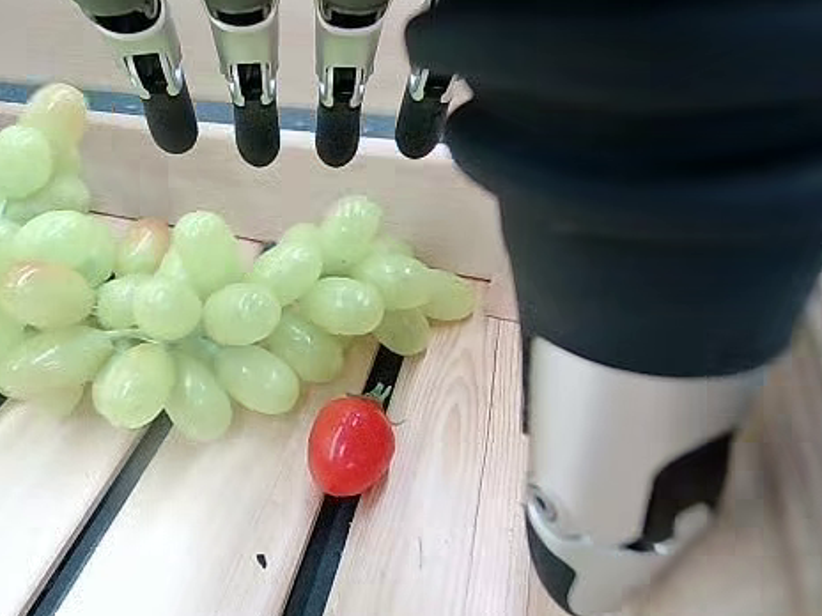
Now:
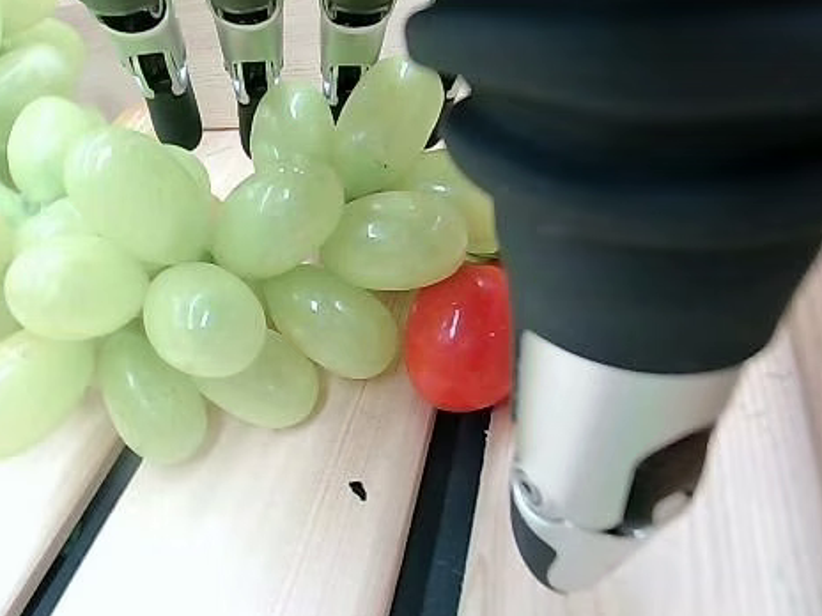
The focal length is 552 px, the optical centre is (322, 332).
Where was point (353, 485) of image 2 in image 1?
[258, 557]
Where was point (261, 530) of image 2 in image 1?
[191, 582]
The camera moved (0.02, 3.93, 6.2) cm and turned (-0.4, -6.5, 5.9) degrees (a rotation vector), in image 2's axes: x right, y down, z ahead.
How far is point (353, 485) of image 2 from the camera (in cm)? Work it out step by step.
In image 1: (258, 557)
Lens distortion: small
Without the rotation = (258, 557) rotated by (0.4, 6.5, -5.9) degrees = (344, 554)
Shift in y = 554 − 485 = 69 px
Pixels from centre = 554 − 332 = 222 px
Depth = (focal length × move down − pixels from centre × move ahead) / shift = (552 × 3.93 − 222 × 6.2) / 69 = (2169.36 − 1376.4) / 69 = 792.96 / 69 = 11.5 cm
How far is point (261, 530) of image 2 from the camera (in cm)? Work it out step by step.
In image 1: (191, 582)
Lens distortion: small
Without the rotation = (191, 582) rotated by (0.4, 6.5, -5.9) degrees = (281, 582)
Shift in y = 582 − 530 = 52 px
Pixels from centre = 582 − 332 = 250 px
Depth = (focal length × move down − pixels from centre × move ahead) / shift = (552 × 3.93 − 250 × 6.2) / 52 = (2169.36 − 1550) / 52 = 619.36 / 52 = 11.9 cm
